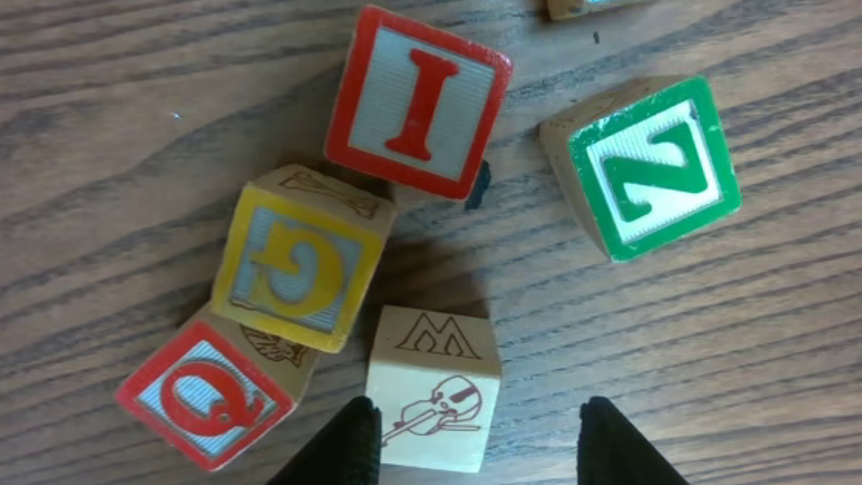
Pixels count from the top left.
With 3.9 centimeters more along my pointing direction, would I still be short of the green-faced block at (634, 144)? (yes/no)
No.
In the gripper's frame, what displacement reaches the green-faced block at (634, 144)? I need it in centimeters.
Right 3.3 centimeters; up 4.7 centimeters; forward 2.7 centimeters.
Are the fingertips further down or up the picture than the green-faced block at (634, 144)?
Down.
